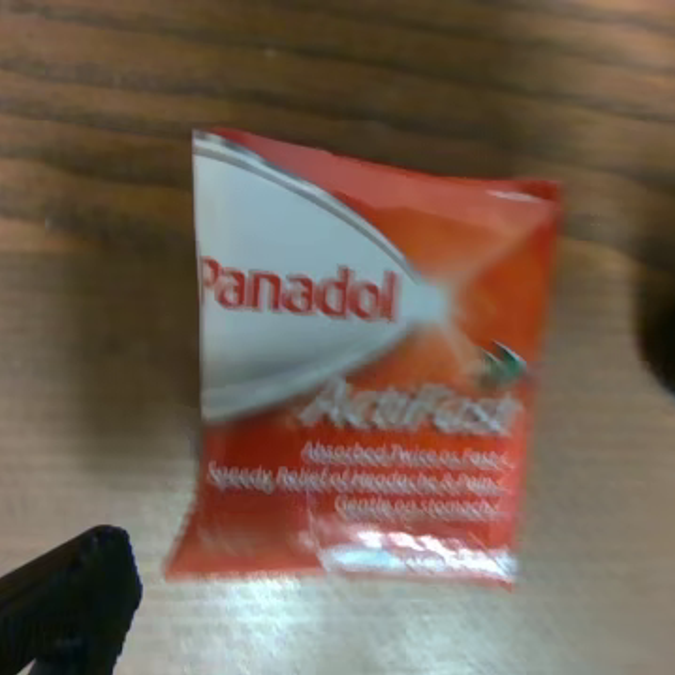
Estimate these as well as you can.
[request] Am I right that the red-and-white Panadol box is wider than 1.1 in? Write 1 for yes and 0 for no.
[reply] 1
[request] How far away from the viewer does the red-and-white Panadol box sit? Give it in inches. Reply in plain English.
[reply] Looks like 4.3 in.
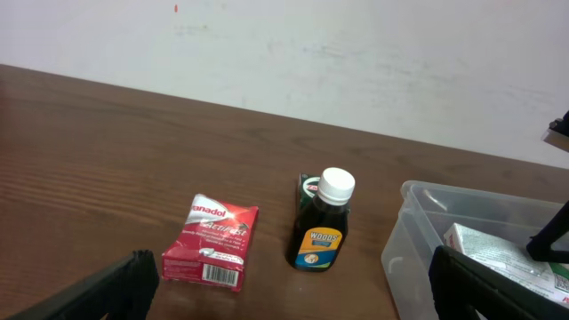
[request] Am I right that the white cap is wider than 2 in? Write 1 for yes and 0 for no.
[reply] 0
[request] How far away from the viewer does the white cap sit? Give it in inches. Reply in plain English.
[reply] Looks like 9.6 in.
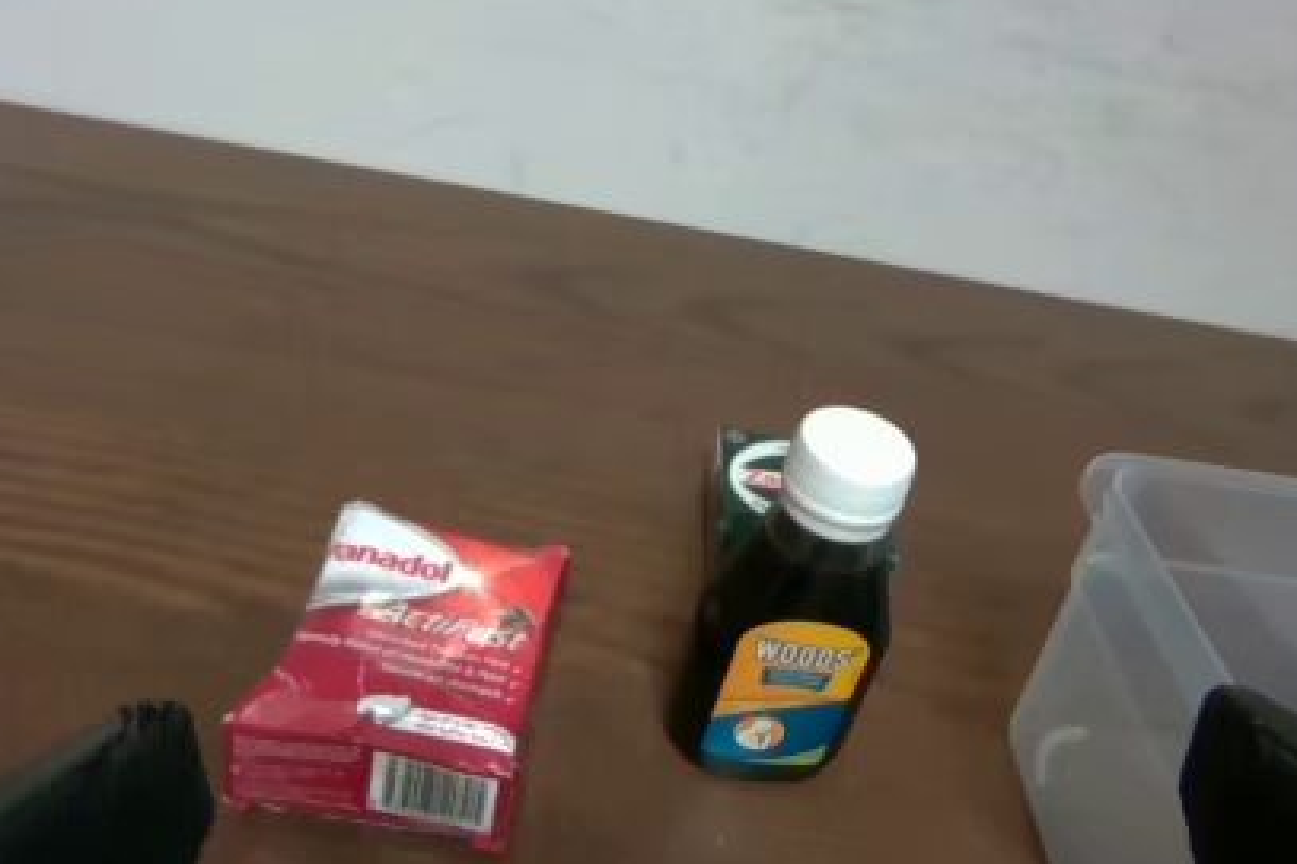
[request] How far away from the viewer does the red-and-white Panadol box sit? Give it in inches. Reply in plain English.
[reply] Looks like 9.7 in.
